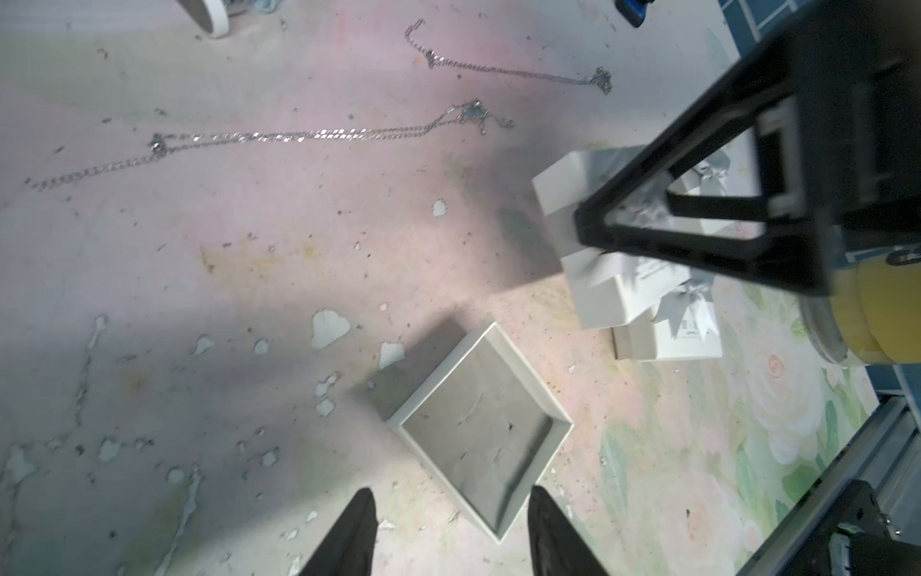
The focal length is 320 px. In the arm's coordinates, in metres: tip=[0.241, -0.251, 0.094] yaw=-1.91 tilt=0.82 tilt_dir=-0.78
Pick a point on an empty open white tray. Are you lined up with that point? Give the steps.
Empty open white tray: at (483, 429)
Spot straight below the gripper: (387, 452)
Error right in the image: about 0.055 m
Error up in the image: about 0.009 m
Image right, in the arm's axes = (cos(yaw), sin(yaw)) = (cos(-1.91), sin(-1.91)) = (-0.333, -0.943)
Image up, in the arm's axes = (-sin(yaw), cos(yaw)) = (0.943, -0.333)
Move = error right * image right + error up * image up = 0.055 * (-0.333, -0.943) + 0.009 * (0.943, -0.333) = (-0.010, -0.055) m
Target = tip + move = (0.241, -0.251) + (-0.010, -0.055) = (0.231, -0.306) m
Length of the move = sqrt((-0.010)^2 + (-0.055)^2) = 0.056 m
Lined up (within 0.02 m)? 0.056 >= 0.02, so no
